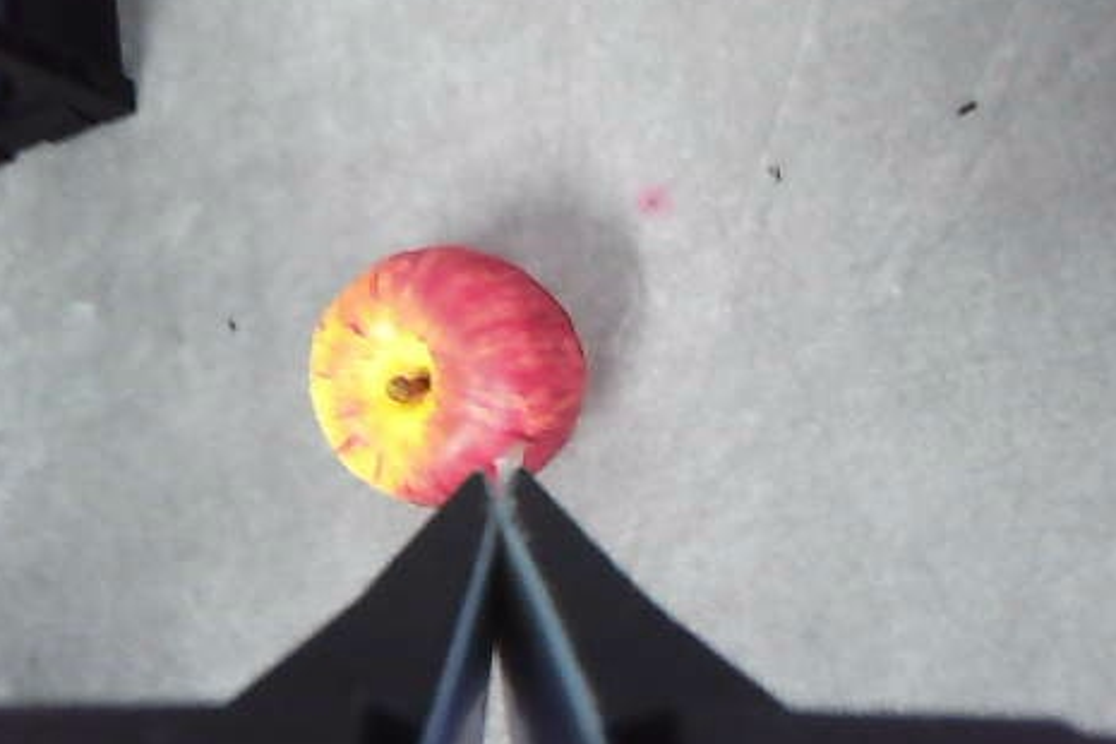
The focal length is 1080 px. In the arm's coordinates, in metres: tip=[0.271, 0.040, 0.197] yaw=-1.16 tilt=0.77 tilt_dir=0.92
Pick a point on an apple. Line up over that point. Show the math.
Apple: at (445, 358)
Spot straight below the gripper: (787, 558)
Offset right in the image: about -0.072 m
Offset up in the image: about 0.048 m
Image right, in the arm's axes = (cos(yaw), sin(yaw)) = (cos(-1.16), sin(-1.16)) = (0.399, -0.917)
Image up, in the arm's axes = (-sin(yaw), cos(yaw)) = (0.917, 0.399)
Move = offset right * image right + offset up * image up = -0.072 * (0.399, -0.917) + 0.048 * (0.917, 0.399) = (0.015, 0.085) m
New position = tip + move = (0.271, 0.040) + (0.015, 0.085) = (0.286, 0.125) m
Length of the move = sqrt(0.015^2 + 0.085^2) = 0.086 m
Lined up to begin with (within 0.02 m)? 0.086 >= 0.02, so no
